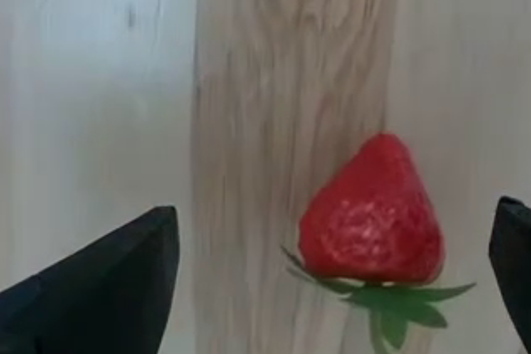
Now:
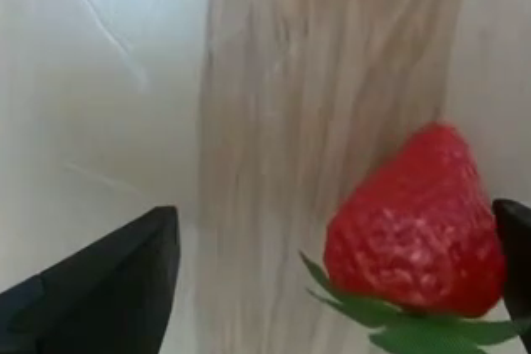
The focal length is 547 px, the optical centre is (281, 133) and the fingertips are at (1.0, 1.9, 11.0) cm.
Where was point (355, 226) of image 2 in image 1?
[321, 215]
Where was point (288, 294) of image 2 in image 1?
[271, 282]
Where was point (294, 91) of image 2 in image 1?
[266, 111]
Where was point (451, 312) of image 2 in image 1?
[401, 277]
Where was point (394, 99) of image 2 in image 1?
[346, 113]
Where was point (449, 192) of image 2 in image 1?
[391, 183]
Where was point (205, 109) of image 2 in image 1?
[196, 130]
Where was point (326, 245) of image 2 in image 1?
[298, 230]
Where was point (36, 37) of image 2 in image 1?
[55, 80]
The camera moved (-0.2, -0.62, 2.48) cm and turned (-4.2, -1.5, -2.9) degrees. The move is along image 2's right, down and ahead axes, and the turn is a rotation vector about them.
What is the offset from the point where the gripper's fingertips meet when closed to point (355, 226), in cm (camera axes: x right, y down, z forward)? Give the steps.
In image 1: (321, 215)
Lens distortion: small
Corrected for the turn = (321, 215) rotated by (4.2, 1.5, 2.9) degrees = (332, 177)
Parallax in y = 177 - 226 = -49 px
Pixels from centre = 177 - 133 = 44 px
Depth = (focal length * move down - pixels from centre * move ahead) / parallax = (547 * (-0.62) - 44 * 2.48) / (-49) = (-339.14 - 109.12) / (-49) = -448.26 / (-49) = 9.1 cm
Right of the camera = (x - centre x) * depth / focal length = (355 - 281) * 9.1 / 547 = 1.2 cm
Down from the camera = (y - centre y) * depth / focal length = (226 - 133) * 9.1 / 547 = 1.5 cm
Offset = (right, down, depth) - fingertips = (1.2, 1.5, 9.1) - (1.0, 1.9, 11.0) = (0.2, -0.4, -1.9) cm
Between the fingers? yes
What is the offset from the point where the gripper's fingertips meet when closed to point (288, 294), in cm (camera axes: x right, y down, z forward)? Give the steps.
In image 1: (271, 282)
Lens distortion: small
Corrected for the turn = (271, 282) rotated by (4.2, 1.5, 2.9) degrees = (279, 239)
Parallax in y = 239 - 294 = -55 px
Pixels from centre = 239 - 133 = 106 px
Depth = (focal length * move down - pixels from centre * move ahead) / parallax = (547 * (-0.62) - 106 * 2.48) / (-55) = (-339.14 - 262.88) / (-55) = -602.02 / (-55) = 10.9 cm
Right of the camera = (x - centre x) * depth / focal length = (288 - 281) * 10.9 / 547 = 0.1 cm
Down from the camera = (y - centre y) * depth / focal length = (294 - 133) * 10.9 / 547 = 3.2 cm
Offset = (right, down, depth) - fingertips = (0.1, 3.2, 10.9) - (1.0, 1.9, 11.0) = (-0.9, 1.3, -0.1) cm
Between the fingers? maybe
